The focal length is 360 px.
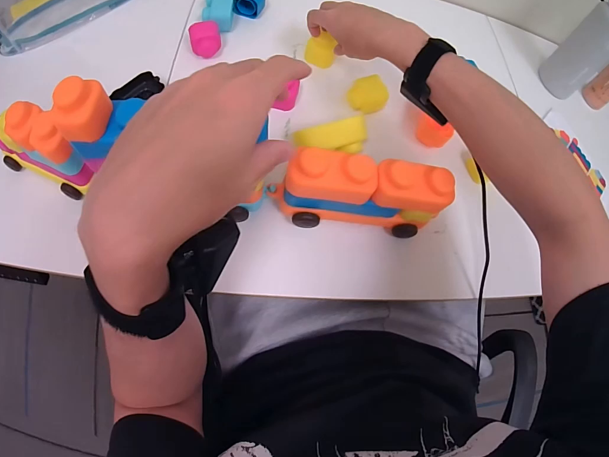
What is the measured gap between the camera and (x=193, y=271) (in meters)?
0.22

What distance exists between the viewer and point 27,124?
260mm

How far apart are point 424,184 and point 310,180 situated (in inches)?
4.63

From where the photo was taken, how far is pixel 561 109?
59.8 centimetres

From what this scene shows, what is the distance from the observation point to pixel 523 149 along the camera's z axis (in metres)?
0.26

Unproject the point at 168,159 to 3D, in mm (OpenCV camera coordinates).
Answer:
(-59, -30, 148)

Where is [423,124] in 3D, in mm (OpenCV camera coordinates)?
(173, -150, 489)

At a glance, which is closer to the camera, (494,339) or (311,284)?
(311,284)

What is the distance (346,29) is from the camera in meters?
0.36

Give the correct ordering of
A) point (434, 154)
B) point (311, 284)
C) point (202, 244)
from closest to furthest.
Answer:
point (202, 244)
point (311, 284)
point (434, 154)

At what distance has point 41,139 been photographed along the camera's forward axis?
0.885ft

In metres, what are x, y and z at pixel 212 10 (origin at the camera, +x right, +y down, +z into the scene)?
(-0.138, -0.329, 0.462)

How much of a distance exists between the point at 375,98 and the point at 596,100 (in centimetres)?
61.4

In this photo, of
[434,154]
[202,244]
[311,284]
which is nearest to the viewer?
[202,244]

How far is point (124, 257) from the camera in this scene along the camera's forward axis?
0.15 metres

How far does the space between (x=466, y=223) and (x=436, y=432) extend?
28.2cm

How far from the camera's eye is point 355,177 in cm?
34.5

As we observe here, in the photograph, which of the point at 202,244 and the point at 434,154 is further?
the point at 434,154

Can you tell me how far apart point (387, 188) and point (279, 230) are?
0.444 ft

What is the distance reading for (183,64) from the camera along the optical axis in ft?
1.54

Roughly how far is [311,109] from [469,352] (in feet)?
1.39

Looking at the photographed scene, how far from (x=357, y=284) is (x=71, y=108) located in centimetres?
35.0
